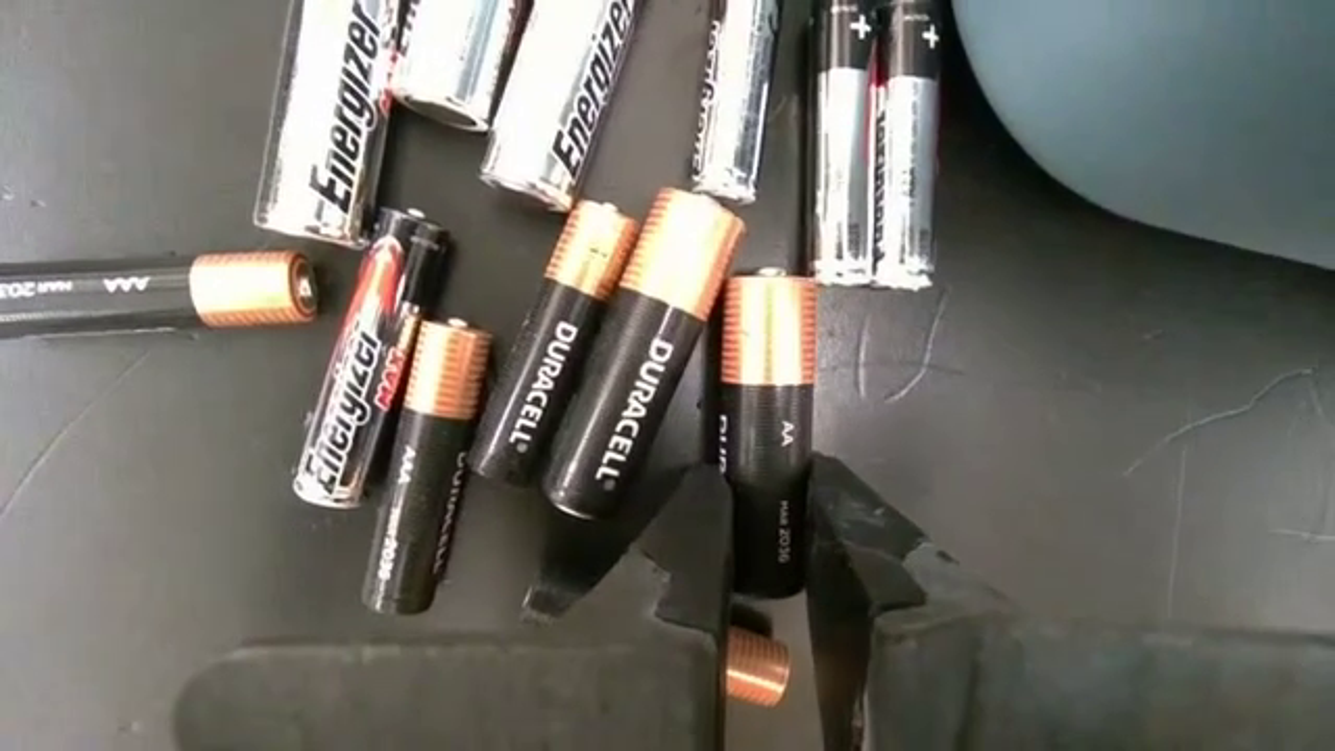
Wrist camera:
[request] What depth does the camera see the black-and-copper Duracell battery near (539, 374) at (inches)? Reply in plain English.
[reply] Measured from the camera, the black-and-copper Duracell battery near (539, 374) is 4 in away.
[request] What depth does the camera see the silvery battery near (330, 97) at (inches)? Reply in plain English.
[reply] Measured from the camera, the silvery battery near (330, 97) is 4 in away.
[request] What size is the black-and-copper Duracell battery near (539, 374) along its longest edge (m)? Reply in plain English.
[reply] In the real world, the longest dimension of the black-and-copper Duracell battery near (539, 374) is about 0.04 m.
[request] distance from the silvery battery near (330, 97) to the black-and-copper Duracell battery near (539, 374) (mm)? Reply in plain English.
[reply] The vector from the silvery battery near (330, 97) to the black-and-copper Duracell battery near (539, 374) has a length of 48 mm.
